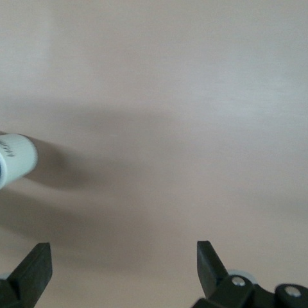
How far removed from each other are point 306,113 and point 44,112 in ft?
1.410

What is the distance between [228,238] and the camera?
445mm

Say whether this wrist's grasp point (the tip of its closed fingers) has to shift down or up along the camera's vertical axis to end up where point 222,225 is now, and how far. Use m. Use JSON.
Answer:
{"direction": "down", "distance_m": 0.065}

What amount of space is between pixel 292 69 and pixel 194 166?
0.686 feet

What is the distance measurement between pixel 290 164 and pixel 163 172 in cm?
20.6

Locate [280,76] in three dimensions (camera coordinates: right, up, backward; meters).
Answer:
(0.193, 0.118, -0.386)

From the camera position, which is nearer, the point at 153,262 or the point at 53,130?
the point at 53,130

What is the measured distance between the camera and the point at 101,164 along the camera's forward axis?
436 mm

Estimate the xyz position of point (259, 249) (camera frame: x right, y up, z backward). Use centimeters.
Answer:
(18.5, -16.8, -44.5)

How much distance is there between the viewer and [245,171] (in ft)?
1.376

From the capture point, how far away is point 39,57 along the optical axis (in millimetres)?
407

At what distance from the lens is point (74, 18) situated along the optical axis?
15.40 inches

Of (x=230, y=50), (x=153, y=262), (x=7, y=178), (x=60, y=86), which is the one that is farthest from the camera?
(x=153, y=262)

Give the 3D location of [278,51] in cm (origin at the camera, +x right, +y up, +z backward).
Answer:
(18.6, 15.5, -38.0)

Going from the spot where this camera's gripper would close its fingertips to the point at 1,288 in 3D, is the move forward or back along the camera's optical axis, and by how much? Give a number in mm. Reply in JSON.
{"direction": "back", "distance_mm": 64}

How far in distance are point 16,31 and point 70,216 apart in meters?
0.337

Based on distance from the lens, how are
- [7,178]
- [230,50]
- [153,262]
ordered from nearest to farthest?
[7,178] < [230,50] < [153,262]

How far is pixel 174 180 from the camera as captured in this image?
1.417ft

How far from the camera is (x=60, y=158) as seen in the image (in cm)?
43.9

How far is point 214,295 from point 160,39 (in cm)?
37.5

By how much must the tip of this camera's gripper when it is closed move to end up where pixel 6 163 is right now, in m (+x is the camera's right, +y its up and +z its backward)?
(-0.195, 0.047, -0.184)

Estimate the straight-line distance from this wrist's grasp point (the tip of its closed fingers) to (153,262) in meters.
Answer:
0.336

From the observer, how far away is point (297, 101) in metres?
0.392

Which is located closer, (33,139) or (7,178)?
(7,178)

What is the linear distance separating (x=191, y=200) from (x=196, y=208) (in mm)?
18

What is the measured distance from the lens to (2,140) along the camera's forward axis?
1.237ft
